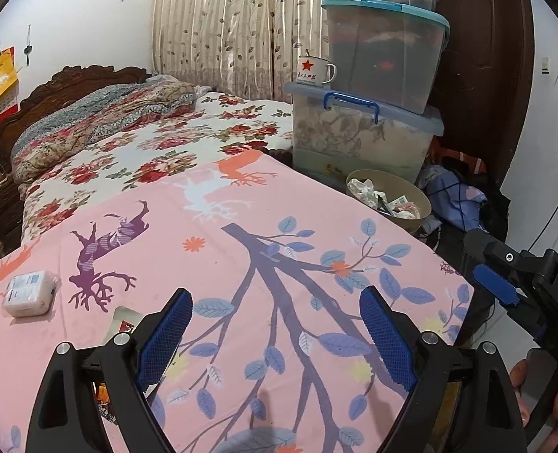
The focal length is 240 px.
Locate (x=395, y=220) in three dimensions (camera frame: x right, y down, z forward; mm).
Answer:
(230, -13, 424)

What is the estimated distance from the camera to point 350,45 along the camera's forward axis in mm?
485

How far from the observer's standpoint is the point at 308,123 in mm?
645

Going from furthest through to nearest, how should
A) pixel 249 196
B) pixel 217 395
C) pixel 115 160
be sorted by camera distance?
pixel 115 160, pixel 249 196, pixel 217 395

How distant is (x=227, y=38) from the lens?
4.006 ft

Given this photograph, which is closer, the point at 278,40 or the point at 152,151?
the point at 152,151

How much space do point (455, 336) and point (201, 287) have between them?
32.8cm

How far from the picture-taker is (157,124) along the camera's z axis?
115.2cm

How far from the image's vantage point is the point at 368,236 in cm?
35.2

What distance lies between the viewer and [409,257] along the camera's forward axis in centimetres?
31.6

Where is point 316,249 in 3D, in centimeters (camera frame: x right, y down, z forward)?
(5.3, 3.2, 32.5)

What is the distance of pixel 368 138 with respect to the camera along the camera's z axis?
0.558 m

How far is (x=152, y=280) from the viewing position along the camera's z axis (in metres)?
0.260

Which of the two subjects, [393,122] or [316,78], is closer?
[393,122]

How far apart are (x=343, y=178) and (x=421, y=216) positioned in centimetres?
28.4

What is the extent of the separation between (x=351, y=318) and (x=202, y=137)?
91.4 centimetres

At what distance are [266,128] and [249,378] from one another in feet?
3.228

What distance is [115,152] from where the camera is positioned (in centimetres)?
83.7

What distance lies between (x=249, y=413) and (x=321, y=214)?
315 millimetres

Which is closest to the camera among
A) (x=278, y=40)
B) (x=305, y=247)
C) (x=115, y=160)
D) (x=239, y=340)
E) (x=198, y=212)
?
(x=239, y=340)

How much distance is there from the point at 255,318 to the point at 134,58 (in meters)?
2.611

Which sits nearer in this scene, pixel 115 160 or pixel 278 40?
pixel 115 160

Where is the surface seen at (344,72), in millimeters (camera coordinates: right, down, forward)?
(190, -447, 551)
